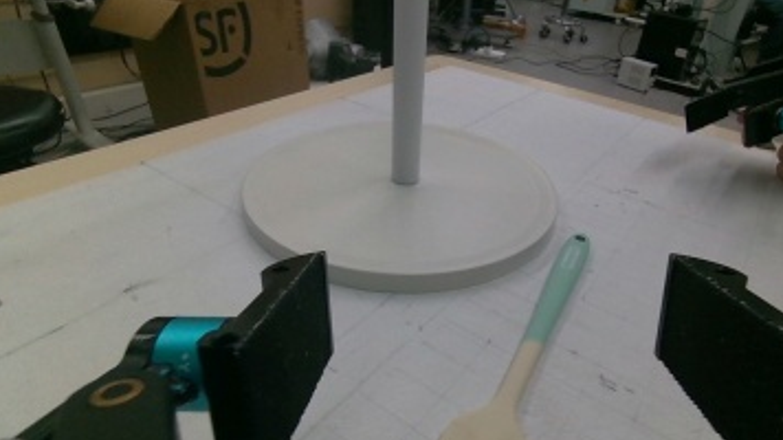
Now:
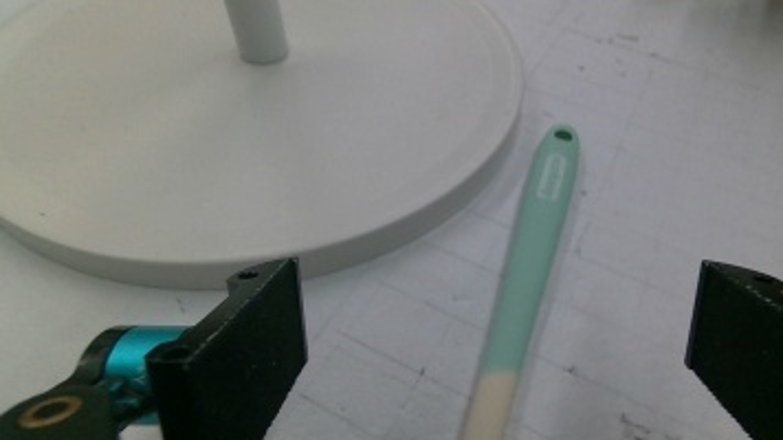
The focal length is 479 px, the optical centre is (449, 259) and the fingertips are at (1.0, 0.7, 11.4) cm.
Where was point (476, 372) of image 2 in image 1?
[519, 344]
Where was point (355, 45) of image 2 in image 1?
[457, 179]
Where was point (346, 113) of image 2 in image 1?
[451, 213]
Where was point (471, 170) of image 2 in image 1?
[522, 248]
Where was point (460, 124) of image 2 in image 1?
[517, 225]
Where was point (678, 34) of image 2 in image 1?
[665, 191]
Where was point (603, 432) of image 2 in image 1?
[588, 381]
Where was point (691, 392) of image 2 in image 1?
[643, 370]
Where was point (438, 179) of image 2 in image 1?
[503, 250]
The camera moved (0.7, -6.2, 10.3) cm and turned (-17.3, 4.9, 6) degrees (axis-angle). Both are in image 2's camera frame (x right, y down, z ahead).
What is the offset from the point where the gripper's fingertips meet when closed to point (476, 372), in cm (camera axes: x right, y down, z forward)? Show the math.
In image 1: (519, 344)
Lens distortion: small
Corrected for the turn = (519, 344) rotated by (17.3, -4.9, -6) degrees = (478, 193)
Disparity in y = 193 - 372 = -179 px
Pixels from centre = 193 - 259 = -66 px
Depth = (focal length * move down - pixels from centre * move ahead) / disparity = (479 * (-6.2) - (-66) * 10.3) / (-179) = (-2969.8 - (-679.8)) / (-179) = -2290 / (-179) = 12.8 cm
Right of the camera = (x - centre x) * depth / focal length = (476 - 449) * 12.8 / 479 = 0.7 cm
Down from the camera = (y - centre y) * depth / focal length = (372 - 259) * 12.8 / 479 = 3.0 cm
Offset = (right, down, depth) - fingertips = (0.7, 3.0, 12.8) - (1.0, 0.7, 11.4) = (-0.3, 2.3, 1.4) cm
Between the fingers? no
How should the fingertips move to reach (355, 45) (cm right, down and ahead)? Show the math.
In image 1: (457, 179)
Lens distortion: small
Corrected for the turn = (457, 179) rotated by (17.3, -4.9, -6) degrees = (397, 19)
Disparity in x = 397 - 355 = 42 px
Pixels from centre = 397 - 449 = -52 px
Depth = (focal length * move right - pixels from centre * move ahead) / disparity = (479 * 0.7 - (-52) * 10.3) / 42 = (335.3 - (-535.6)) / 42 = 870.9 / 42 = 20.7 cm
Right of the camera = (x - centre x) * depth / focal length = (355 - 449) * 20.7 / 479 = -4.1 cm
Down from the camera = (y - centre y) * depth / focal length = (45 - 259) * 20.7 / 479 = -9.2 cm
Offset = (right, down, depth) - fingertips = (-4.1, -9.2, 20.7) - (1.0, 0.7, 11.4) = (-5.1, -9.9, 9.3) cm
Between the fingers? no
